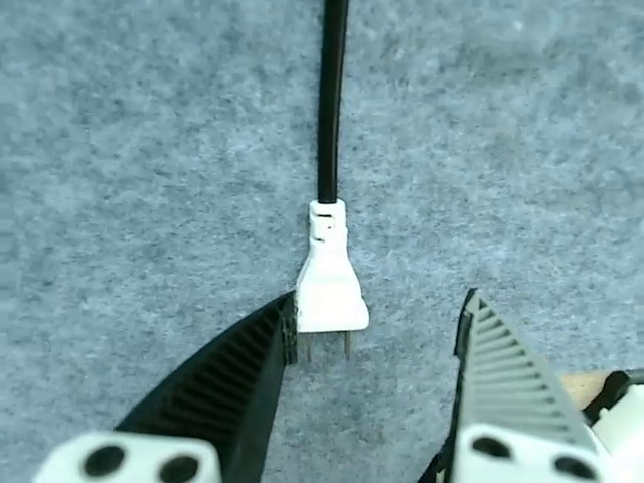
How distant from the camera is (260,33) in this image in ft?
0.34

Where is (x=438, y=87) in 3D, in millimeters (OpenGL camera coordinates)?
(29, 39, -115)

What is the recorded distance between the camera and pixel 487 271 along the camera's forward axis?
14.6 centimetres

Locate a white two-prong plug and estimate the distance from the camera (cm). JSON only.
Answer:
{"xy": [331, 287], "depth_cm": 13.2}

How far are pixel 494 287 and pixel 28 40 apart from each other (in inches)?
5.67

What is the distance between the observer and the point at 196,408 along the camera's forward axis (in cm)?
8.7

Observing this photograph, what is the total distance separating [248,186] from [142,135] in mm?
29

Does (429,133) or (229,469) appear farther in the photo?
(429,133)

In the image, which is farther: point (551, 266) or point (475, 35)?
point (551, 266)

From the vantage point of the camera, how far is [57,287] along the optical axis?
13.3cm

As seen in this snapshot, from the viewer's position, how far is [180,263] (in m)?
0.13

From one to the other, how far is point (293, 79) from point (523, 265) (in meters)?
0.09

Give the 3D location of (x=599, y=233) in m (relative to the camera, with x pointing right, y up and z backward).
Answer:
(0.087, 0.003, -0.143)

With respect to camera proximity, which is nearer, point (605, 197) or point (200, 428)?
point (200, 428)

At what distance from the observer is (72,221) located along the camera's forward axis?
4.86 inches

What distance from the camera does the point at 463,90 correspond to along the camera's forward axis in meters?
0.12

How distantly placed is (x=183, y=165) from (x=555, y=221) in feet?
0.36

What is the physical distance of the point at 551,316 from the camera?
6.26 inches
